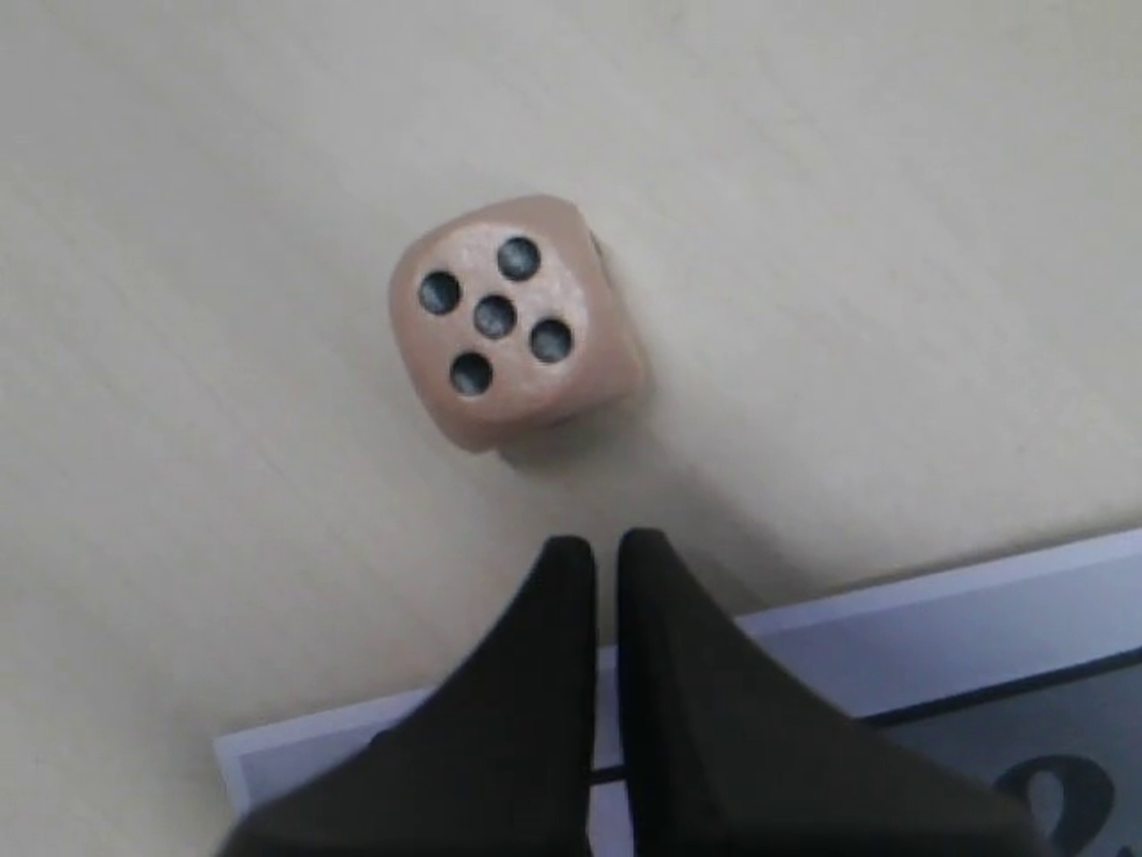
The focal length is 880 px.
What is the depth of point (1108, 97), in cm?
13.0
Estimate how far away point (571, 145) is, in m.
0.141
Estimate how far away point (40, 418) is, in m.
0.153
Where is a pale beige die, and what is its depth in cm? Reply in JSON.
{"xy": [561, 361], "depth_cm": 11.3}
